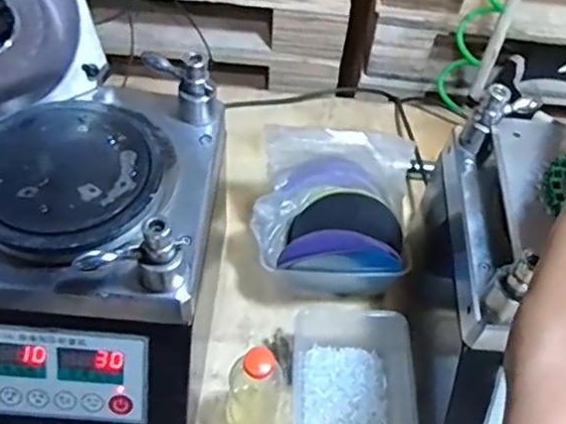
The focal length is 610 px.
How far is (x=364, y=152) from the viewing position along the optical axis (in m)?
0.719

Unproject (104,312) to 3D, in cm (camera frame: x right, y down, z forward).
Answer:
(-13.7, 7.8, 47.7)

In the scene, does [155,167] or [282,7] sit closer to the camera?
[155,167]

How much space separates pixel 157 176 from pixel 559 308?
0.312m

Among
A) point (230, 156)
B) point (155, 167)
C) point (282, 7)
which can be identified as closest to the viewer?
point (155, 167)

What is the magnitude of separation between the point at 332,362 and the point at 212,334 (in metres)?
0.141

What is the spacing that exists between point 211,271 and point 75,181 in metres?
0.267

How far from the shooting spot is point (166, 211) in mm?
493

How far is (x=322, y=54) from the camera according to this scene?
1.037 m

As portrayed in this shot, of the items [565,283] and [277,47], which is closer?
[565,283]

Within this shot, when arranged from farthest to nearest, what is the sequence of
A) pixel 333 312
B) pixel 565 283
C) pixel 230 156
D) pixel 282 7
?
pixel 282 7 → pixel 230 156 → pixel 333 312 → pixel 565 283

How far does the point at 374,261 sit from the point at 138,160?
11.74 inches

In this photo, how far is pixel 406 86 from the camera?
1.038 metres

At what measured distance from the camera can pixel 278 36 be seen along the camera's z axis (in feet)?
3.320

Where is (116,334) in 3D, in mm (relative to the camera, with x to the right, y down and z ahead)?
(-132, 98, 494)

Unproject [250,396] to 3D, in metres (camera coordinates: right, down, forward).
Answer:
(-0.034, 0.194, 0.641)

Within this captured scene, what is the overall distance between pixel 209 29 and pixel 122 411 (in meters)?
0.706

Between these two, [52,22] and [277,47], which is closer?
[52,22]

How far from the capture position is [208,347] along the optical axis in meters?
0.690

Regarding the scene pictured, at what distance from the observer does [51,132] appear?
50.4 centimetres

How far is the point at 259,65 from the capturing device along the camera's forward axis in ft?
3.496

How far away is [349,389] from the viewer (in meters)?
0.649

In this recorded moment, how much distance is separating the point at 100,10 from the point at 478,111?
0.685 meters
